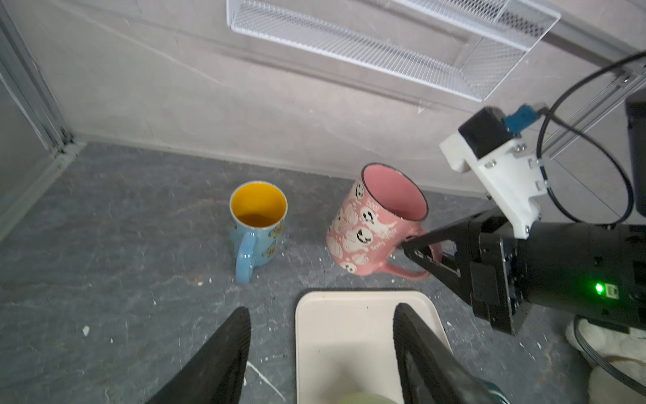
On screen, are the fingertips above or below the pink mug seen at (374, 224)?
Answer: below
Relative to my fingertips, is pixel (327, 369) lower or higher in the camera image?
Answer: lower
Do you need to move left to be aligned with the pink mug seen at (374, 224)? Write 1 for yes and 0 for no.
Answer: 0
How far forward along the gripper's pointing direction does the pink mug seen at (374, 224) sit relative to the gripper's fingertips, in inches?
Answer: 5.5 inches
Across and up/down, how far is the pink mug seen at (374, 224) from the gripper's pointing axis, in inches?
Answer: right by 2.2 inches, down by 1.9 inches
